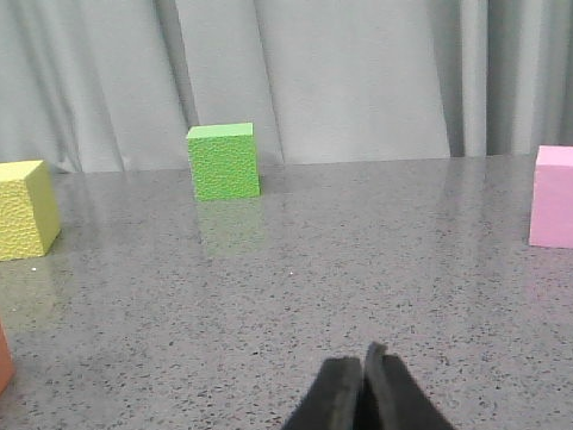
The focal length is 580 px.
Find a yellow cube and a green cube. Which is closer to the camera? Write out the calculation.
Yellow cube: pixel (14, 211), depth ≈ 42.4 cm
Green cube: pixel (225, 161), depth ≈ 54.7 cm
Comparison: 42.4 < 54.7
Answer: yellow cube
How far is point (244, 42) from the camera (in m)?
0.625
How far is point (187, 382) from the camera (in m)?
0.280
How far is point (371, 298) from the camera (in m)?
0.354
